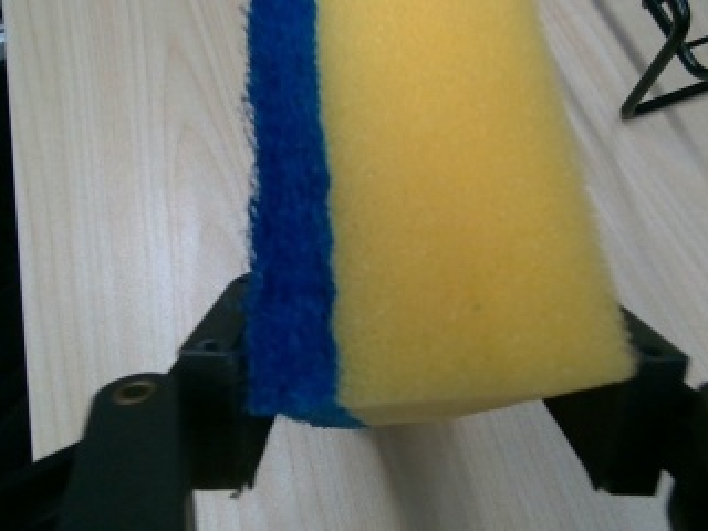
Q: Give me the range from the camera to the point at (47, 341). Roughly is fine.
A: Roughly 16 centimetres.
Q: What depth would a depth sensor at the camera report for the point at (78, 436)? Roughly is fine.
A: Roughly 15 centimetres.
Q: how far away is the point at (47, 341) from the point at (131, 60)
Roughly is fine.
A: Roughly 12 centimetres.
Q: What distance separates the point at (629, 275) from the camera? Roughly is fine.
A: Roughly 15 centimetres.
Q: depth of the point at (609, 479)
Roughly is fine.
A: Roughly 7 centimetres.
